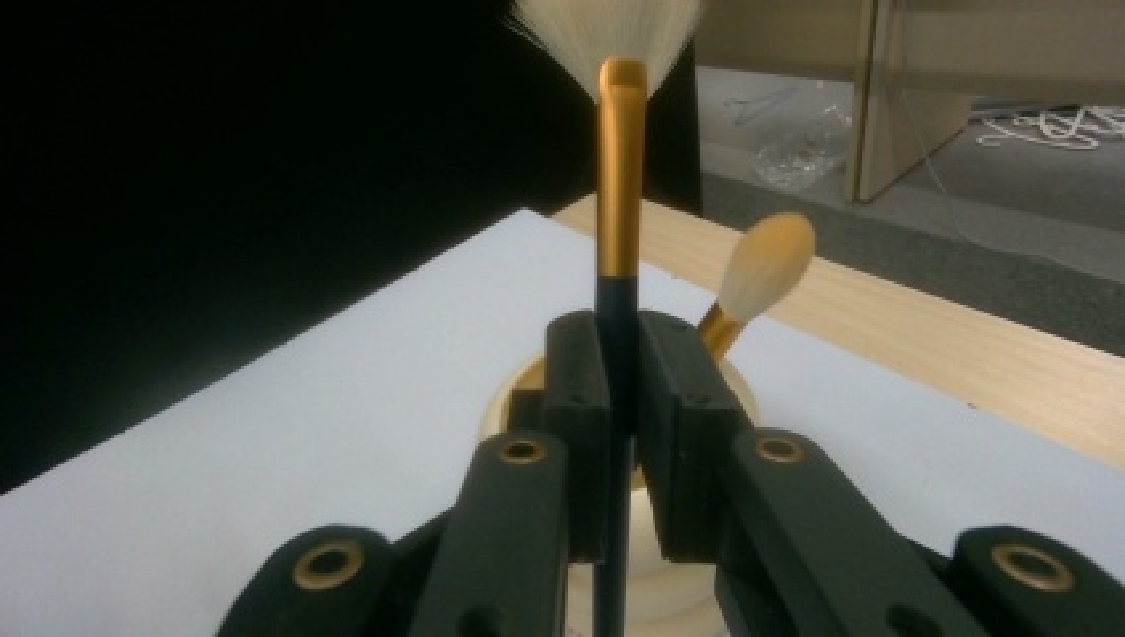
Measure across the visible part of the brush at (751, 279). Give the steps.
True size ≈ 1.9 cm
Endpoints: (731, 259), (774, 302)
Size in the image = √((774 − 731)² + (302 − 259)²) = 61 px
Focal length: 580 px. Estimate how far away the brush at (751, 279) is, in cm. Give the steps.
Depth = focal length × true size / size in the image = 580 × 1.9 / 61 = 18.1 cm
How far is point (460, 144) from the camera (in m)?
0.80
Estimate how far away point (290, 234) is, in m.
0.66
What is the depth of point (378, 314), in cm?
46.1
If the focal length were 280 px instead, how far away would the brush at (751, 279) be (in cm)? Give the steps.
Depth = focal length × true size / size in the image = 280 × 1.9 / 61 = 8.7 cm
